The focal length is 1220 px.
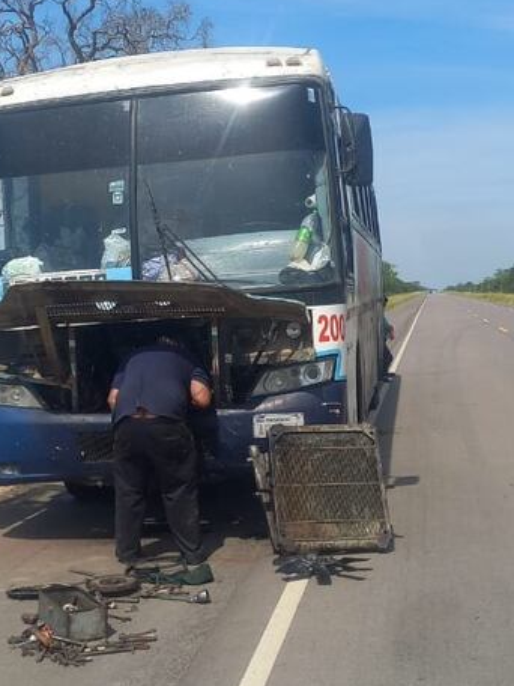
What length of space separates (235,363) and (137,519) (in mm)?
1453

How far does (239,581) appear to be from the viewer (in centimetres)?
773

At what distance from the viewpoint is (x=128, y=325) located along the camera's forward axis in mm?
8902

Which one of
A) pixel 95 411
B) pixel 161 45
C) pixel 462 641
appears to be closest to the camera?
pixel 462 641

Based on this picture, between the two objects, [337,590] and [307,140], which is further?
[307,140]

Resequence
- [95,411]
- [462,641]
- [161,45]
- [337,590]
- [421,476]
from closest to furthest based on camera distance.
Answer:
[462,641], [337,590], [95,411], [421,476], [161,45]

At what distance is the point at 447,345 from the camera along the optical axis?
107 ft

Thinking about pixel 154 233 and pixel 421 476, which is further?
pixel 421 476

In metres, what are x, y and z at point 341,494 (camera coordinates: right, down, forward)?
(0.59, 1.04, 8.44)

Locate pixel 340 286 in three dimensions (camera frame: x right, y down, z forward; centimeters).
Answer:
(60, -40, 874)

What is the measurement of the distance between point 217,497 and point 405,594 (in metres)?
3.92

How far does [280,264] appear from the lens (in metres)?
8.76

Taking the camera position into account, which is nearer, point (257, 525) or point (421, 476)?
point (257, 525)

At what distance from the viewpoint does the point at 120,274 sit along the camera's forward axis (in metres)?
8.97

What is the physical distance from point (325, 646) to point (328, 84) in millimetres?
4681

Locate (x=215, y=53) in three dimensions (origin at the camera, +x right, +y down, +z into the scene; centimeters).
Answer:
(-32, -222, 933)

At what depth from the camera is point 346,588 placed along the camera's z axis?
734cm

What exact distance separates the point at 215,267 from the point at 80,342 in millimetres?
1139

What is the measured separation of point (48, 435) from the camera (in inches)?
342

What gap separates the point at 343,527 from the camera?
8.41 m

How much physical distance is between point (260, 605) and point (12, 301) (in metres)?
2.60

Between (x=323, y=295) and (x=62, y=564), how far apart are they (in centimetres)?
263

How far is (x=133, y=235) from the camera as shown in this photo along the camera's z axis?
9.00m
